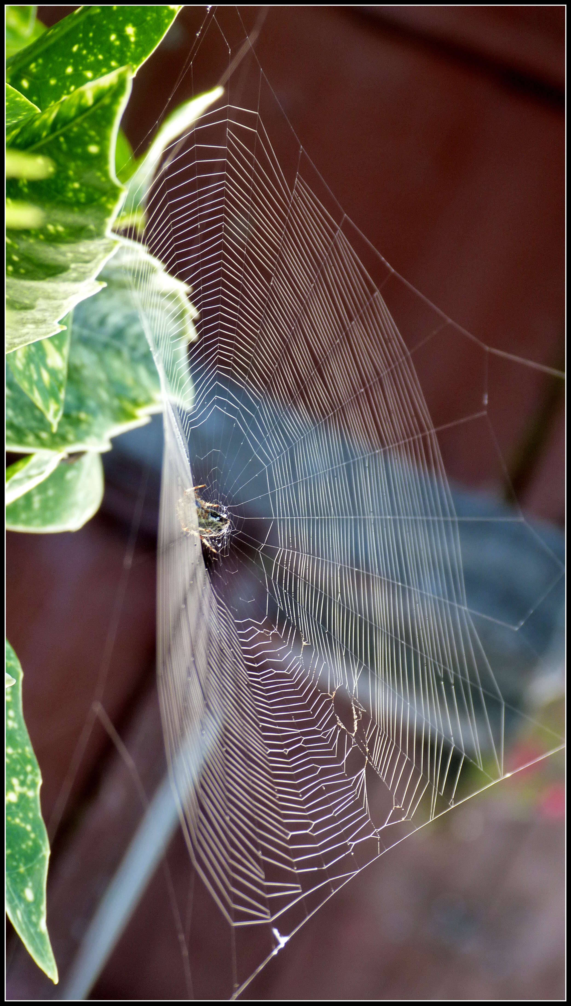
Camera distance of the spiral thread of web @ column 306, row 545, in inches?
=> 6.8 inches
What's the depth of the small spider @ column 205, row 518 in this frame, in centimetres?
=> 19.8 centimetres
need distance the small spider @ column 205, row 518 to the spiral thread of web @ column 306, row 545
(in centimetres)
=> 4.0 centimetres
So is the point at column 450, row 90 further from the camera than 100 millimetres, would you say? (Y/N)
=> Y
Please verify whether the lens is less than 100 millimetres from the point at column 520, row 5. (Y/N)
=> N
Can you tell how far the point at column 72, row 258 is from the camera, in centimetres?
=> 7.7 centimetres
